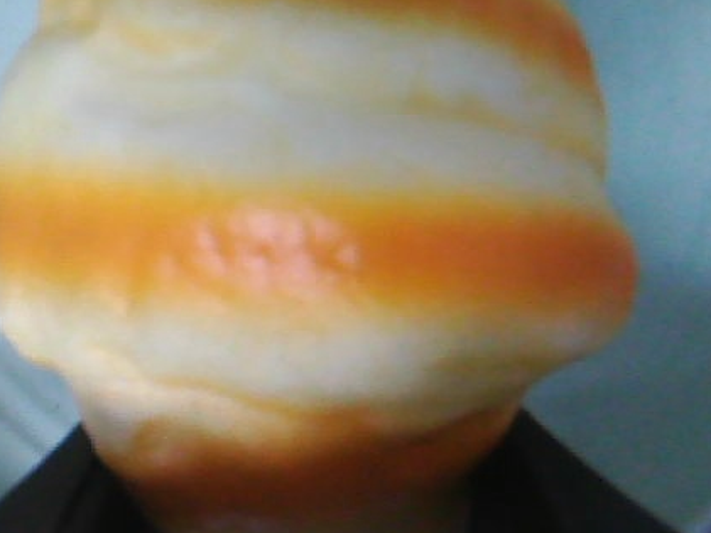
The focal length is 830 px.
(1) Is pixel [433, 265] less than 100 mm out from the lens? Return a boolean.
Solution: True
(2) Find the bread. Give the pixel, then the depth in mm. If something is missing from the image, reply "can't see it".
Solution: [306, 169], 69 mm
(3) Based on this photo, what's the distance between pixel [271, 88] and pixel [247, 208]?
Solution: 12 mm.
